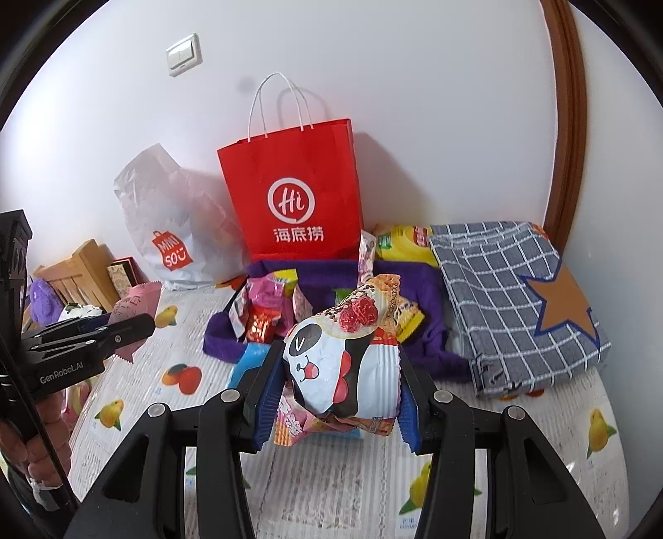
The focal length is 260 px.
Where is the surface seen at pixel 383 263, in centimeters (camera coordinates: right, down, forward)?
(8.3, -3.3, 44.4)

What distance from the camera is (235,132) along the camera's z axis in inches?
16.91

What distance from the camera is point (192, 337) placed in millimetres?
397

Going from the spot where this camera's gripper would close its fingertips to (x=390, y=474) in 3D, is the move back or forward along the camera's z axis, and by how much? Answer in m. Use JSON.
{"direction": "forward", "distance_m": 0.076}

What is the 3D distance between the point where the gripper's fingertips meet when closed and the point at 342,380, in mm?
43

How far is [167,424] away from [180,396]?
332 mm

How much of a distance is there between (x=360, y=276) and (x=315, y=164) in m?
0.193

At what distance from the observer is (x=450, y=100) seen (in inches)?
13.77

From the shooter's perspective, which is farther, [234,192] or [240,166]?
[234,192]

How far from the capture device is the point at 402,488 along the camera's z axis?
0.190 meters

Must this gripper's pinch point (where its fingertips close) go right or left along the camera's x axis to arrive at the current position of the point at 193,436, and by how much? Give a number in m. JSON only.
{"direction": "left", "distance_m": 0.046}

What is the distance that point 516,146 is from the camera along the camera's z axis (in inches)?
14.72

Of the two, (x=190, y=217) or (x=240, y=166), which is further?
(x=190, y=217)

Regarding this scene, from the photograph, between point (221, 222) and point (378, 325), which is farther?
point (221, 222)

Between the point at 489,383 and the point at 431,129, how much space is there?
16.97 inches

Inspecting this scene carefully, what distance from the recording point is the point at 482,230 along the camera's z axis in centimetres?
43.6

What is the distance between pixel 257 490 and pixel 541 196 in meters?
0.735

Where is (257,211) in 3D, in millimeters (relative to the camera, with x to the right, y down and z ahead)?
(-143, -126, 433)

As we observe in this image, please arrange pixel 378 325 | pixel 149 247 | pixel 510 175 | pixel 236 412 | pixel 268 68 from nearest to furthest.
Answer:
pixel 236 412, pixel 378 325, pixel 268 68, pixel 510 175, pixel 149 247

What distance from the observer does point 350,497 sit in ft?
0.618

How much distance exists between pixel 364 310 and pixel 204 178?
0.568 m

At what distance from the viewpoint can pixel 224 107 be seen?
39.4 centimetres

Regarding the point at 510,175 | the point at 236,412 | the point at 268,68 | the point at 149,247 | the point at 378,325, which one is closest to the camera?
the point at 236,412

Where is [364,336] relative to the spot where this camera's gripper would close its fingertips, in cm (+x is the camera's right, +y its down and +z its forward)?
(0.9, -1.6, -3.7)

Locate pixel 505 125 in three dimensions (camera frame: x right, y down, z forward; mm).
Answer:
(335, -310, 352)

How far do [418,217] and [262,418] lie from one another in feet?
1.701

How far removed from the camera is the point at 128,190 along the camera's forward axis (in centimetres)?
32.0
